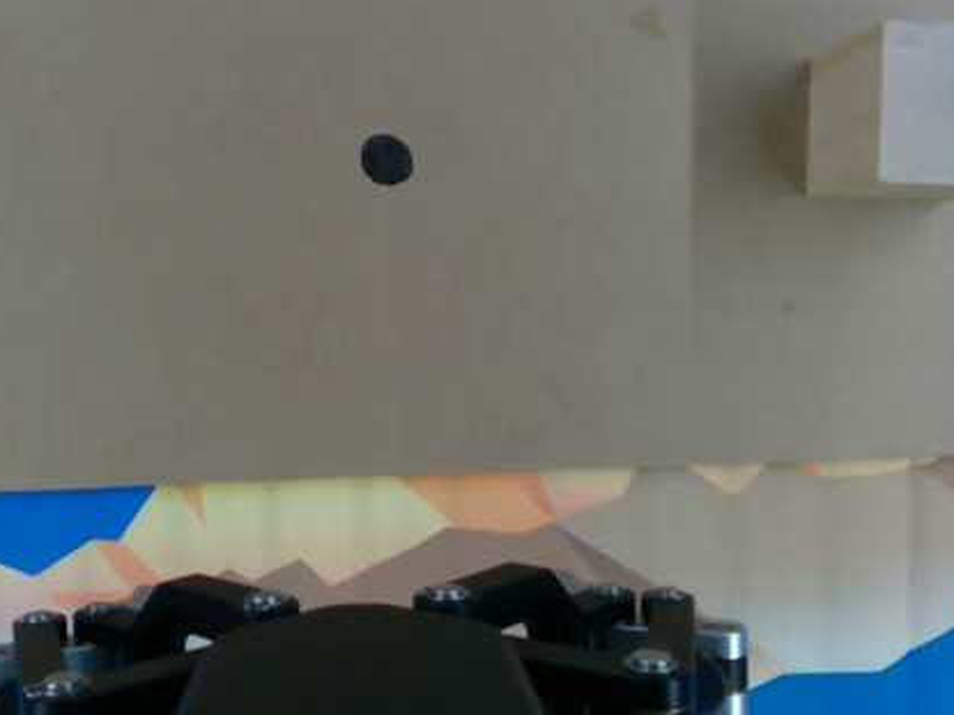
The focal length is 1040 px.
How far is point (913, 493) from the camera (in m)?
0.446
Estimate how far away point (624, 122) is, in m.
0.437
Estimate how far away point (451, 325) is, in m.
0.438
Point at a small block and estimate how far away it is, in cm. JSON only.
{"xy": [918, 111], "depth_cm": 37.7}
